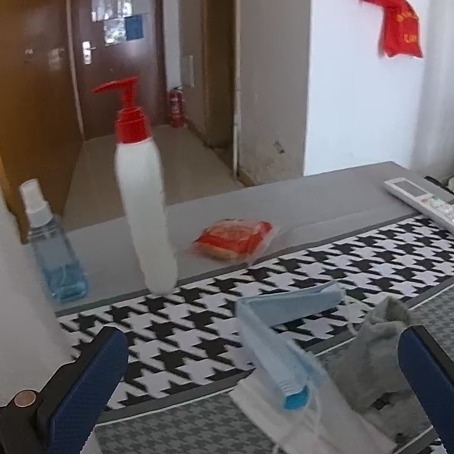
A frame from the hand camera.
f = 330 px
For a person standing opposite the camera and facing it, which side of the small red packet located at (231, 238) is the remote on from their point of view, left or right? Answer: left
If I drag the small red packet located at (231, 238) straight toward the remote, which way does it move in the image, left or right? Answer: right
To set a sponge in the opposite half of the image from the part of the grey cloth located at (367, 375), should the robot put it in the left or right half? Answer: left
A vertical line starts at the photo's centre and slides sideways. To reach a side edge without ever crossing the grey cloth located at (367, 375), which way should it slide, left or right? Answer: left
